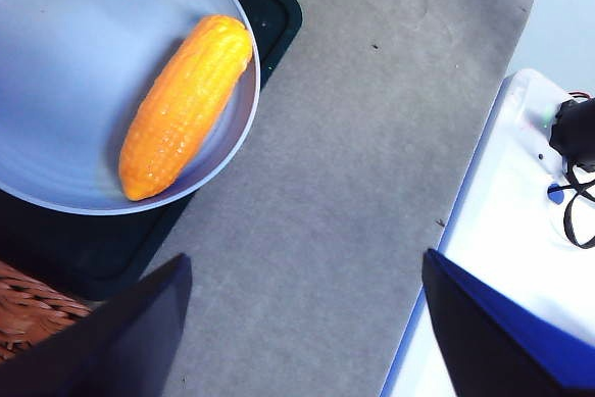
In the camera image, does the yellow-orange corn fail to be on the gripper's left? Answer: no
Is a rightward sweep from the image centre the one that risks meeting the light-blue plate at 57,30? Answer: no
